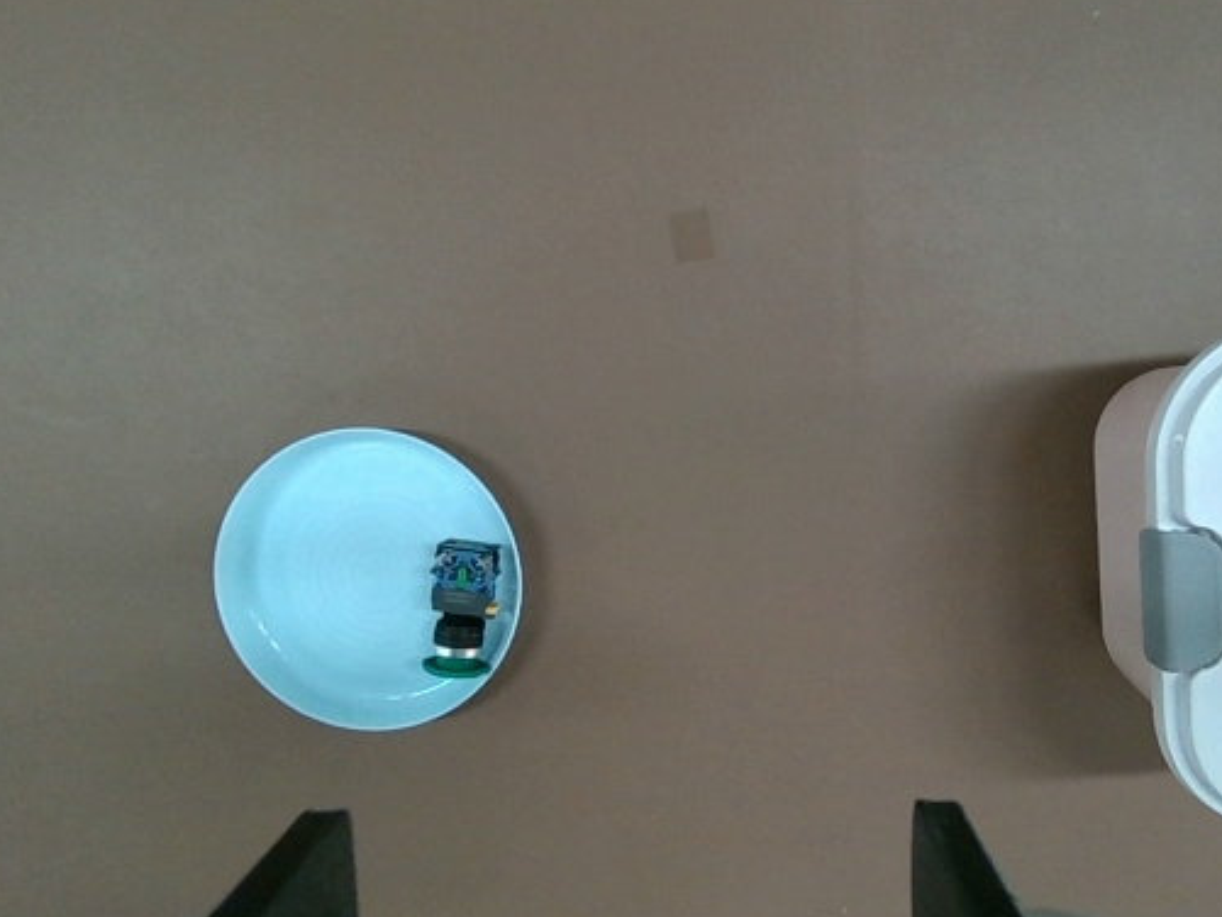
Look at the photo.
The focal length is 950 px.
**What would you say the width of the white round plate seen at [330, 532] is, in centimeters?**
18.5

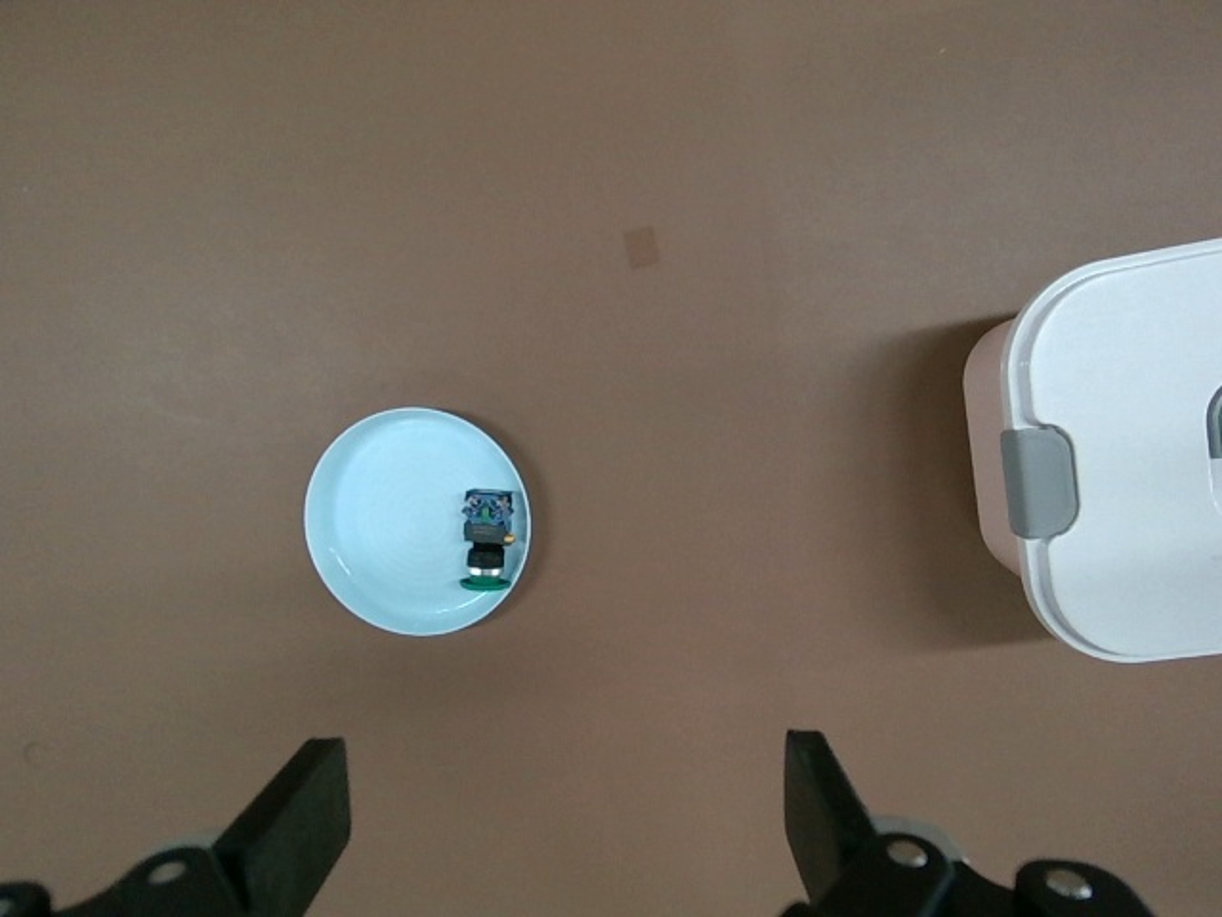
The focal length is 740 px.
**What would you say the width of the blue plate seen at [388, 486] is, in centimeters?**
18.5

